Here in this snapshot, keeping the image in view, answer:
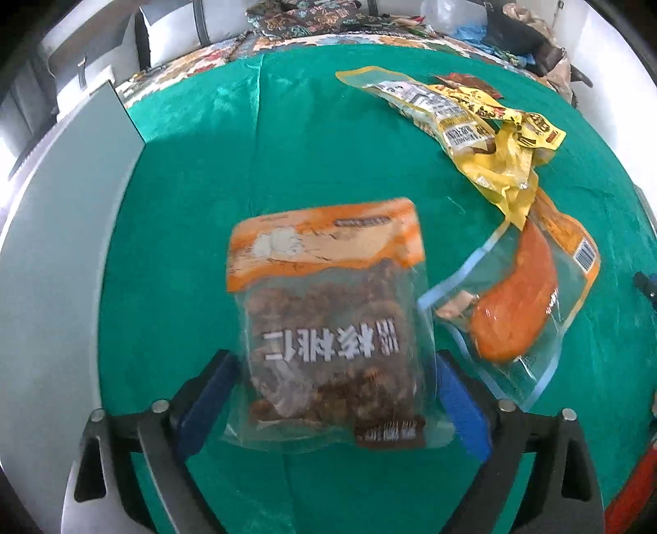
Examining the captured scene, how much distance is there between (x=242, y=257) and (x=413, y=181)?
12.5 centimetres

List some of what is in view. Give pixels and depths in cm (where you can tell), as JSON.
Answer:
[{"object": "grey board", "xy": [62, 255]}, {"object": "sausage pack", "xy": [518, 304], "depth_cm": 11.3}, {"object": "green cloth", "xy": [288, 144], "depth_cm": 18.0}]

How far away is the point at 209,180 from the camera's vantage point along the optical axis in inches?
6.68

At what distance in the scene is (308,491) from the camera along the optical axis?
0.10 meters

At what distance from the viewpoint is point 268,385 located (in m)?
0.10

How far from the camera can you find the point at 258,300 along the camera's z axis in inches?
4.70

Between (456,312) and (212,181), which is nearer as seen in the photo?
(456,312)

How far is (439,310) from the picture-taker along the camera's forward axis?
0.415ft

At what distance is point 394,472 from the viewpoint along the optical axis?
0.10 metres

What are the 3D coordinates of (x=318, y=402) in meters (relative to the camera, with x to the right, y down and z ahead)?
(-0.005, 0.051, 0.099)

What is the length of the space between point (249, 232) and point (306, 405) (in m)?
0.10

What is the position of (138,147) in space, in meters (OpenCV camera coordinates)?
(-0.202, -0.141, 0.179)

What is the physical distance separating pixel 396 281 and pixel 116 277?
199 millimetres

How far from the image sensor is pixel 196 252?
14.7 centimetres

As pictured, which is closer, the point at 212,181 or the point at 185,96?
the point at 212,181

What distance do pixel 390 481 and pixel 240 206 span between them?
0.19 m

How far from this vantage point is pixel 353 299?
0.379 feet

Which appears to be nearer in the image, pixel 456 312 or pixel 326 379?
pixel 326 379
